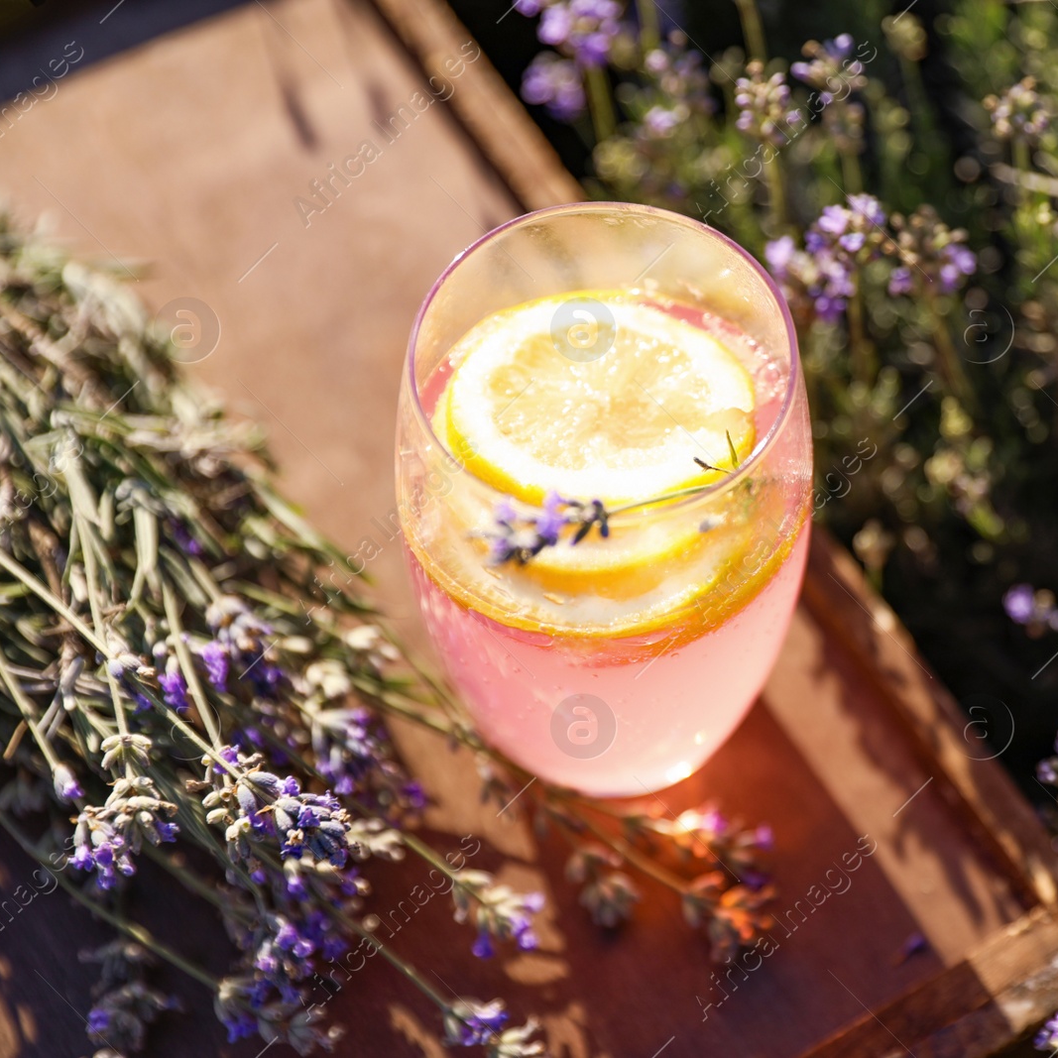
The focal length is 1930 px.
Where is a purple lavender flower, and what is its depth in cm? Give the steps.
Location: (830, 254)
Edges: (795, 293), (880, 203)
Size in the image = √((880 - 795)² + (293 - 203)²) = 124 px
Physical size ≈ 2.7 cm
Depth = focal length × physical size / size in the image = 1930 × 2.7 / 124 = 42.0 cm
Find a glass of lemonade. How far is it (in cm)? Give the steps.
Location: (607, 489)
Edges: (597, 203), (612, 793)
Size in the image = √((612 - 597)² + (793 - 203)²) = 590 px
Physical size ≈ 11.1 cm
Depth = focal length × physical size / size in the image = 1930 × 11.1 / 590 = 36.3 cm
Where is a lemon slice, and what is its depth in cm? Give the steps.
Location: (596, 400)
Edges: (443, 397), (755, 407)
Size in the image = √((755 - 443)² + (407 - 397)²) = 312 px
Physical size ≈ 5.9 cm
Depth = focal length × physical size / size in the image = 1930 × 5.9 / 312 = 36.5 cm
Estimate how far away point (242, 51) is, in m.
0.504
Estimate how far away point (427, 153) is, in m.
0.488
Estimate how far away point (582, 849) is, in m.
0.398
